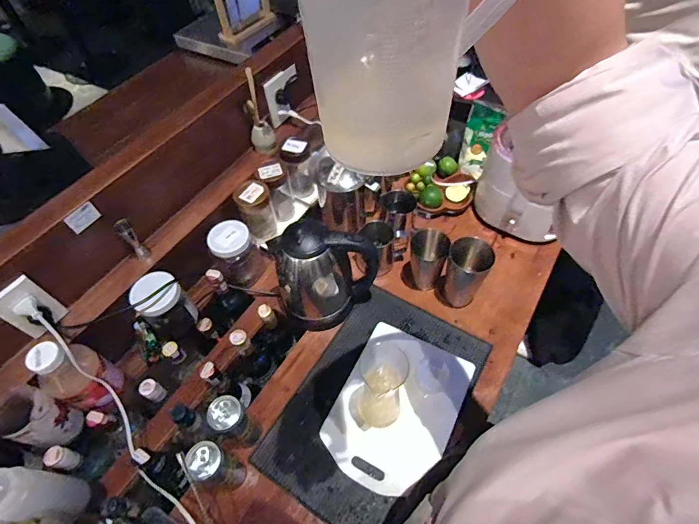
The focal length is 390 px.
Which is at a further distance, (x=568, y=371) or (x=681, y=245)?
(x=568, y=371)

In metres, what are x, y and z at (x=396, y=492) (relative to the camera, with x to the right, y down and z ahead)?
(0.079, 0.384, 0.655)

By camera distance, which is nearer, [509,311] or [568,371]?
[509,311]

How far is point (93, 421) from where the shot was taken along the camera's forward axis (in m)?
0.67

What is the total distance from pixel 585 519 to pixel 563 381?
4.435ft

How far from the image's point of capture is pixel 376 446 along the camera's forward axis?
695 millimetres

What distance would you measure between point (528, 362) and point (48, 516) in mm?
1365

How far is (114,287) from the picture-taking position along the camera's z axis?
0.77 metres

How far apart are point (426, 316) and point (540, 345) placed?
30.89 inches

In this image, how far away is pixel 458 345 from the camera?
802mm

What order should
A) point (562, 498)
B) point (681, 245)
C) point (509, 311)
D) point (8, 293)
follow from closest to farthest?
point (681, 245)
point (562, 498)
point (8, 293)
point (509, 311)

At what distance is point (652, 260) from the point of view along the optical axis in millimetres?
230

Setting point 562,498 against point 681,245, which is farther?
point 562,498

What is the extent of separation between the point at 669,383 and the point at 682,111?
0.15 m

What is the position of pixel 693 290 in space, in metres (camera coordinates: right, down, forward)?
(0.187, 0.016, 0.215)

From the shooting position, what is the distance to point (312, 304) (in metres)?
0.81

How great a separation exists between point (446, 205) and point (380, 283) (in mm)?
279

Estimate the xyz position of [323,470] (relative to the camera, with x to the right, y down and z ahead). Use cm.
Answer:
(-4.5, 36.4, 68.4)

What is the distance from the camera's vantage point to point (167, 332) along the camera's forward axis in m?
0.81

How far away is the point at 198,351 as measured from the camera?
851 millimetres

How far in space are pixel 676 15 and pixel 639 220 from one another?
67.9cm

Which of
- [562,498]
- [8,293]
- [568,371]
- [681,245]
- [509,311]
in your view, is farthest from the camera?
[568,371]

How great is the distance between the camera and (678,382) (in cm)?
20.4
